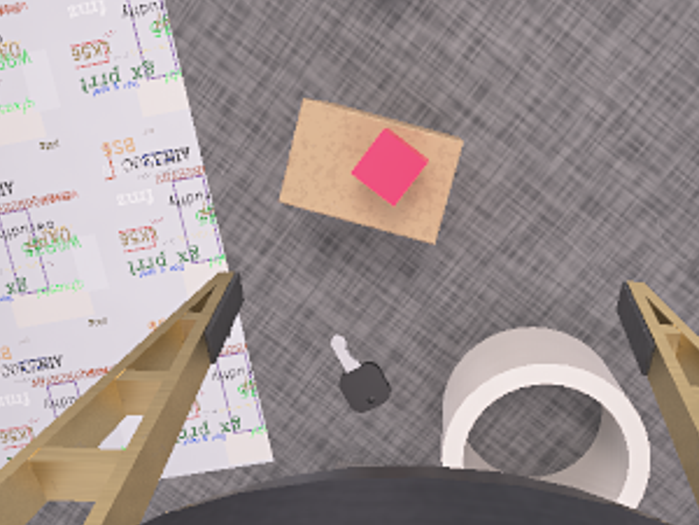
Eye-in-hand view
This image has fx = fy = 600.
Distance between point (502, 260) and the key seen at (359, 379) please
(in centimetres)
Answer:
Approx. 9.9 cm.
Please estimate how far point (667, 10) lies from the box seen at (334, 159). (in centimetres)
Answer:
Approx. 17.9 cm.
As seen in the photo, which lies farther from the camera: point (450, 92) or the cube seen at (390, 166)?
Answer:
Point (450, 92).
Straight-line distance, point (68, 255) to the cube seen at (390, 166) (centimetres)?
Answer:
Approx. 20.7 cm.
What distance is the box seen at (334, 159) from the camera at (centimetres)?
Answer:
Approx. 24.4 cm.
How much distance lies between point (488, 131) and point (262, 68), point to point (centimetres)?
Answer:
Approx. 11.9 cm.
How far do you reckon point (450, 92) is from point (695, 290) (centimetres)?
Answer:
Approx. 16.2 cm.
